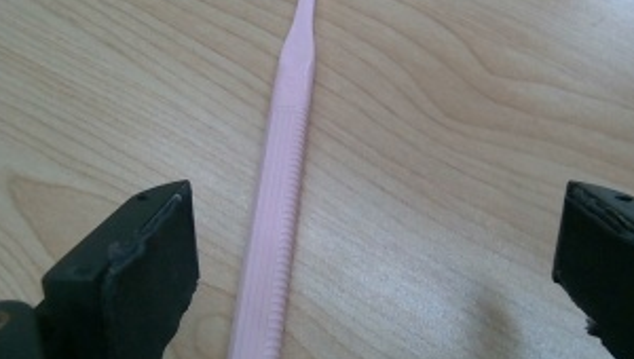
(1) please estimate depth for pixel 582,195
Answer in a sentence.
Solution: The distance between the lens and pixel 582,195 is 8.4 centimetres.
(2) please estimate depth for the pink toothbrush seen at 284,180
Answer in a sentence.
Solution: The distance between the lens and the pink toothbrush seen at 284,180 is 13.5 centimetres.
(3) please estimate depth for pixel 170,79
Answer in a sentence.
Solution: The distance between the lens and pixel 170,79 is 16.3 centimetres.
